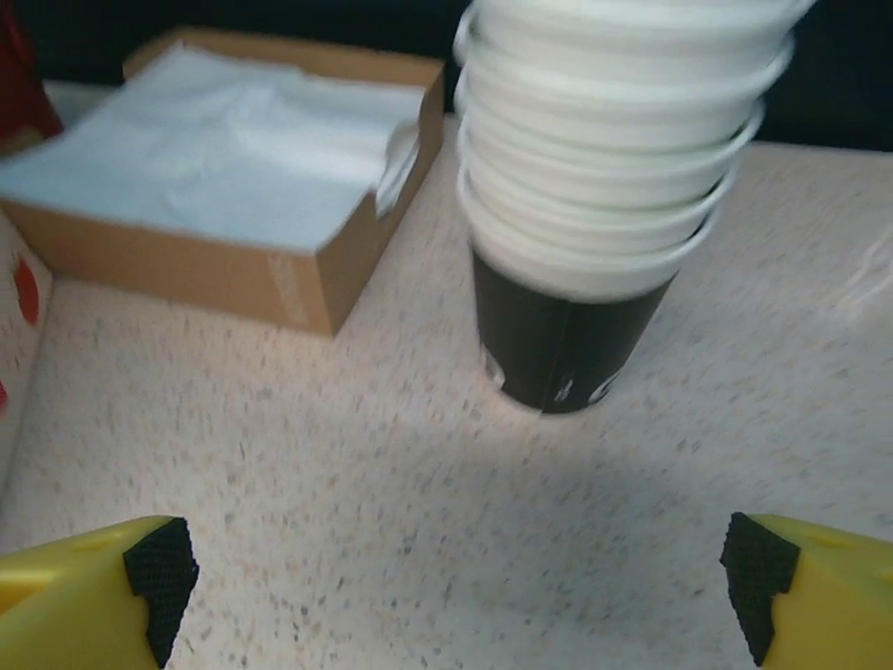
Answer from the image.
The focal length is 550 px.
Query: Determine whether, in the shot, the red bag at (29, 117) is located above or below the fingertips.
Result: Above.
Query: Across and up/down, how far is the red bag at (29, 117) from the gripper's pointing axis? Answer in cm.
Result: 25.9 cm left / 4.8 cm up.
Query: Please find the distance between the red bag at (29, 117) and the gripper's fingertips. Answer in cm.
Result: 39.1 cm.
